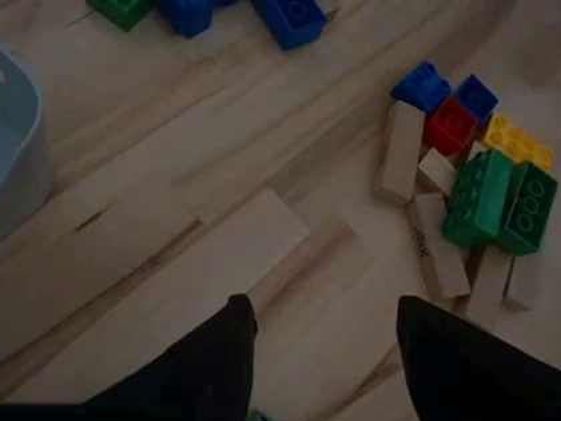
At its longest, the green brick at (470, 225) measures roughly 2.7 inches.
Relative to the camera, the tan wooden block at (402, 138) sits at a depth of 12.4 inches.
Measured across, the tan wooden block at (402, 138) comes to 1.1 inches.
